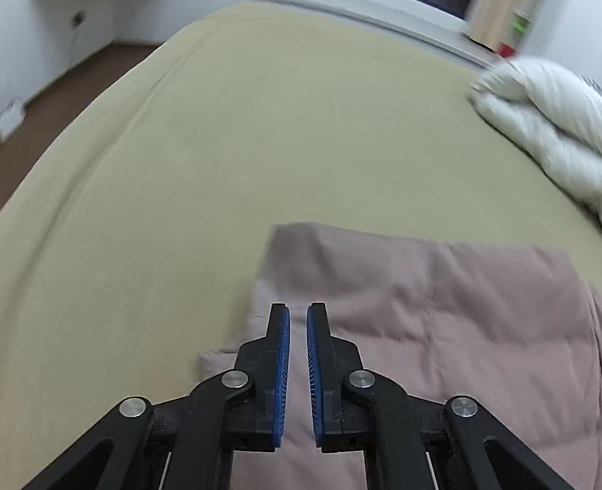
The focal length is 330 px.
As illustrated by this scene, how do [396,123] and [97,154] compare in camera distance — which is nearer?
[97,154]

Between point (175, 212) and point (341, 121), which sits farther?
point (341, 121)

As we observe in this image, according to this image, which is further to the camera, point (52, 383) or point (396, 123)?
point (396, 123)

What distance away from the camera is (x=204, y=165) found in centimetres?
48.8

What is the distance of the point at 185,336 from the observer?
32.8 cm

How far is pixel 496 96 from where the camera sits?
0.795 meters

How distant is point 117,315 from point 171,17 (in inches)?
82.59

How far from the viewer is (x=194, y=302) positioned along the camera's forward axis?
0.356 metres

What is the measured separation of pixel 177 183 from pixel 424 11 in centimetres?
305.1

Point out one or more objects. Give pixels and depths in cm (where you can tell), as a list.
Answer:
- olive bed (253,142): 54.5 cm
- mauve padded coat (458,341)
- rolled white duvet (597,164)

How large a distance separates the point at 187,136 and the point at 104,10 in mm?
1852

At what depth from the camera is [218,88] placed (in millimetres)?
637

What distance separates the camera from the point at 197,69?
67.5 centimetres

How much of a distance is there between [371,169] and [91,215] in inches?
18.16

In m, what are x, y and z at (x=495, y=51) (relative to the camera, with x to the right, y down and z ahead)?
(1.868, -1.830, 2.374)

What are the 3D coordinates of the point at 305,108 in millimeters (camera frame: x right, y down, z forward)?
(10, -283, 652)

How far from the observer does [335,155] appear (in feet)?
1.875

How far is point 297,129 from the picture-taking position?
1.961 ft
